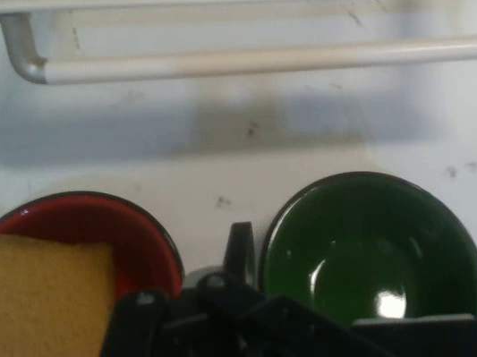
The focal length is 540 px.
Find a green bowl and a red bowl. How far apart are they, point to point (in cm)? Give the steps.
Green bowl: pixel (374, 244), depth ≈ 42.7 cm
Red bowl: pixel (118, 227), depth ≈ 39.0 cm
Difference in the image plane ≈ 19.2 cm
Depth difference = 42.7 - 39.0 = 3.7 cm
Distance = sqrt(difference in the image plane^2 + depth difference^2) = sqrt(19.2^2 + 3.7^2) = 19.6 cm
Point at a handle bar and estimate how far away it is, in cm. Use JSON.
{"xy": [272, 61], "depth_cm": 36.7}
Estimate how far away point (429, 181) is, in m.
0.46
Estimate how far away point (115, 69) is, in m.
0.36
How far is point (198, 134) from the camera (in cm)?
47.7
